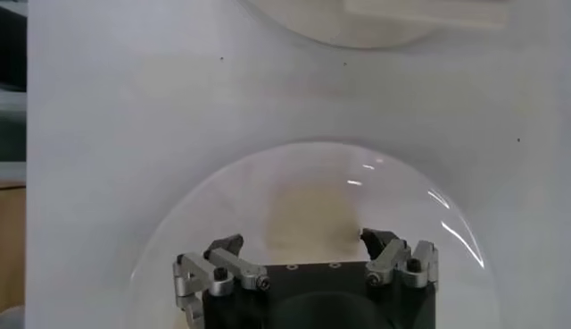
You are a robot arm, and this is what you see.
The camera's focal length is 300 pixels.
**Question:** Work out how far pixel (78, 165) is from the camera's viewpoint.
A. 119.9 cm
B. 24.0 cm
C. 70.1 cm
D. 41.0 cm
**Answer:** B.

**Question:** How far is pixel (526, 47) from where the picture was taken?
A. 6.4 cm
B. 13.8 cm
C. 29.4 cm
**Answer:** C.

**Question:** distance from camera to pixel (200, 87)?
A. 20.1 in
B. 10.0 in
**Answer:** B.

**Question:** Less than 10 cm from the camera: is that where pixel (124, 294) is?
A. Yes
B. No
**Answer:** B.

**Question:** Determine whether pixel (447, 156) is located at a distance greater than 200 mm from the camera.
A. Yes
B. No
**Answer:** A.

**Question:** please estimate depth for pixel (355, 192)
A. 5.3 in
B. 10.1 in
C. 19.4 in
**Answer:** B.

